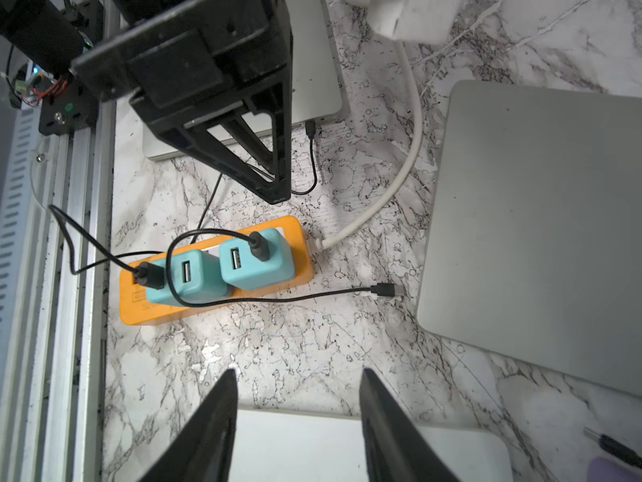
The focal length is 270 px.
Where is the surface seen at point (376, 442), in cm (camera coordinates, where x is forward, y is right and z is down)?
(8.2, 1.6, 5.5)

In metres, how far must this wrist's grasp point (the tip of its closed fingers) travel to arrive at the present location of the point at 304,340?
0.13

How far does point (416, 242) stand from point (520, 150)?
113 mm

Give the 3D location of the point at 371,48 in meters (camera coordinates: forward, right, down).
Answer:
(0.297, 0.055, -0.197)

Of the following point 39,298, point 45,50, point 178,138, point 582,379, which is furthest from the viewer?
point 45,50

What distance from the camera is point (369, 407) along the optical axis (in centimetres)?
8.6

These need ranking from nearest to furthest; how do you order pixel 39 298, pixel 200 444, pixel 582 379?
pixel 200 444
pixel 582 379
pixel 39 298

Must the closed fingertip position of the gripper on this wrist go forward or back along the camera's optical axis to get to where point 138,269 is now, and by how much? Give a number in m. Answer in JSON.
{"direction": "forward", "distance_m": 0.050}

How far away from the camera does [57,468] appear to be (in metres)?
0.21

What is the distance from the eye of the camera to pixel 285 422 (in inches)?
7.68

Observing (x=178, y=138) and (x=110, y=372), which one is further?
(x=110, y=372)

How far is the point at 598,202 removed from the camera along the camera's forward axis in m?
0.22

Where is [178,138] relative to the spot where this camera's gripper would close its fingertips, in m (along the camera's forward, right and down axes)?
(0.019, -0.057, -0.091)

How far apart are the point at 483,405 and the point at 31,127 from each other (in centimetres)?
54.6

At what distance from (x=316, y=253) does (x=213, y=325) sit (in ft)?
0.35

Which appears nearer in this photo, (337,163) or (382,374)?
(382,374)

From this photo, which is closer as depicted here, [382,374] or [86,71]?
[86,71]

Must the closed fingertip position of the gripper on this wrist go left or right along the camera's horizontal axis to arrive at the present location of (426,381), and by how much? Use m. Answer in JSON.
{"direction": "right", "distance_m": 0.084}

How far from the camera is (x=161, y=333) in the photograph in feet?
0.76

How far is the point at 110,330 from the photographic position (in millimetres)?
236

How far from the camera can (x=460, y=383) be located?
0.21m

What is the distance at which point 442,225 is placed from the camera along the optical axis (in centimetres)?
22.6

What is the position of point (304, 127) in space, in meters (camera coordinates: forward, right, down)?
(0.273, -0.018, -0.108)

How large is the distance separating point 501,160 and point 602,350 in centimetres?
14.1

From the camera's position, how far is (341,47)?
303 millimetres

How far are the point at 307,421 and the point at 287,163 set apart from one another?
167 mm

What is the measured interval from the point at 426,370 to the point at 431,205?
0.409 feet
